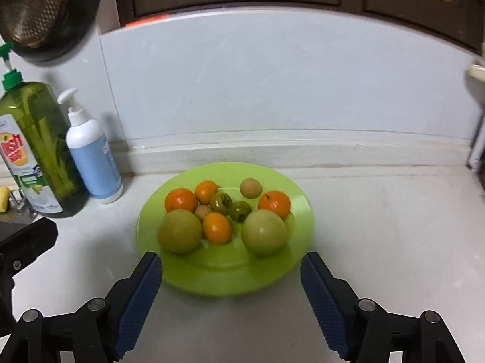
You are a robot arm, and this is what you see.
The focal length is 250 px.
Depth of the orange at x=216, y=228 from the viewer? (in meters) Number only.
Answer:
0.273
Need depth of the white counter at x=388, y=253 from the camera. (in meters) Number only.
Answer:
0.255
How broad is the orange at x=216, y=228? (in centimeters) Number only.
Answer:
3.2
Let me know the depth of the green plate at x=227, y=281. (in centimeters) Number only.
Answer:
23.7
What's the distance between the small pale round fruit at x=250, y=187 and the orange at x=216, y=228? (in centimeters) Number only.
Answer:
8.7
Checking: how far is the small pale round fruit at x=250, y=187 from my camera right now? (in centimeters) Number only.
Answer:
33.4
